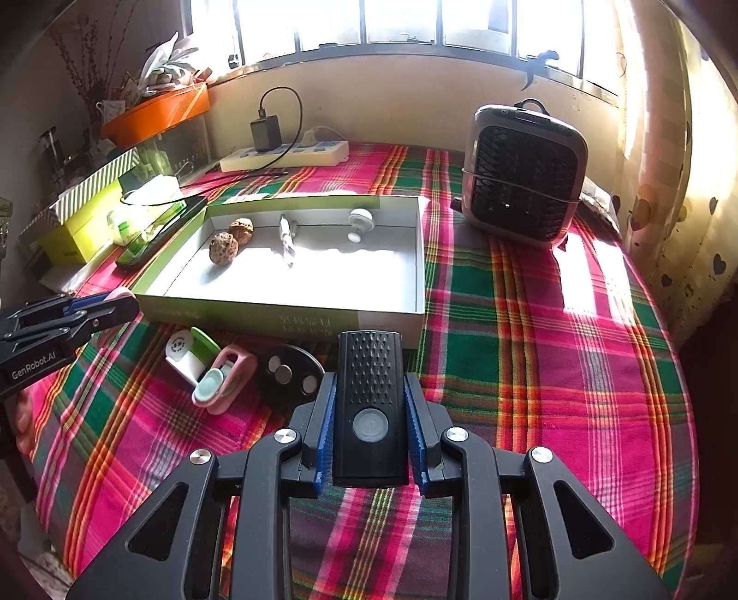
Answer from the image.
The point at column 350, row 445 sits 9.5 cm from the camera.
A straight line from the point at column 350, row 445 to the point at column 337, row 527 would be 6.5 cm long.
The point at column 279, row 368 is at a depth of 14.8 cm.
Going straight from the point at column 279, row 368 to the point at column 169, row 282 covers 18.9 cm.
Of the point at column 293, row 137 and the point at column 337, row 527, the one with the larger depth is the point at column 293, row 137.
The range from the camera to the point at column 470, row 255 is 24.8 cm.
Seen from the camera, the point at column 169, row 282 lies at a depth of 23.9 cm.
From the lens, the point at column 542, row 266 is about 23.8 cm away.
